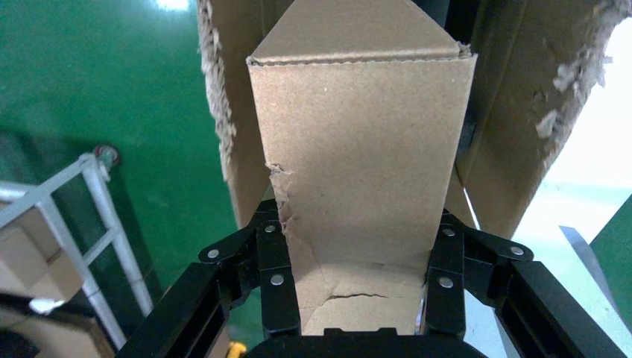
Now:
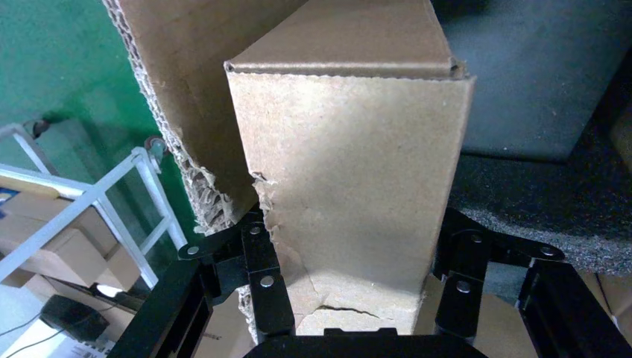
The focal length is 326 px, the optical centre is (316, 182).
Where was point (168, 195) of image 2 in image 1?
[116, 204]
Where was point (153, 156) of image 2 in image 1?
[102, 163]
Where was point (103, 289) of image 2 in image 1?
[38, 305]
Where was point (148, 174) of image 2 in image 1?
[96, 181]
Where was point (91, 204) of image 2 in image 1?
[34, 205]
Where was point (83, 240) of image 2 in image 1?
[24, 240]
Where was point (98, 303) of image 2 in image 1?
[29, 325]
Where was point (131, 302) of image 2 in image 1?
[70, 319]
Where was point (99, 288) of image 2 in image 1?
[33, 304]
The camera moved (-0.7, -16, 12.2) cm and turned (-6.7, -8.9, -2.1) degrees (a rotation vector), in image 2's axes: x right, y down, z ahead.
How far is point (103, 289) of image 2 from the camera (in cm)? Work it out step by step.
In image 1: (38, 305)
Lens distortion: small
With the camera's turn undone = (38, 305) rotated by (6.7, 8.9, 2.1) degrees = (120, 245)
Shift in y = 245 - 289 = -44 px
Pixels from centre = 245 - 182 = 63 px
Depth = (focal length * move down - pixels from centre * move ahead) / shift = (326 * (-16) - 63 * 12.2) / (-44) = (-5216 - 768.6) / (-44) = -5984.6 / (-44) = 136.0 cm
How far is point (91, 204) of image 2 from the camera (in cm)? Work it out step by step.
In image 1: (34, 205)
Lens distortion: small
With the camera's turn undone = (34, 205) rotated by (6.7, 8.9, 2.1) degrees = (113, 158)
Shift in y = 158 - 204 = -46 px
Pixels from centre = 158 - 182 = -24 px
Depth = (focal length * move down - pixels from centre * move ahead) / shift = (326 * (-16) - (-24) * 12.2) / (-46) = (-5216 - (-292.8)) / (-46) = -4923.2 / (-46) = 107.0 cm
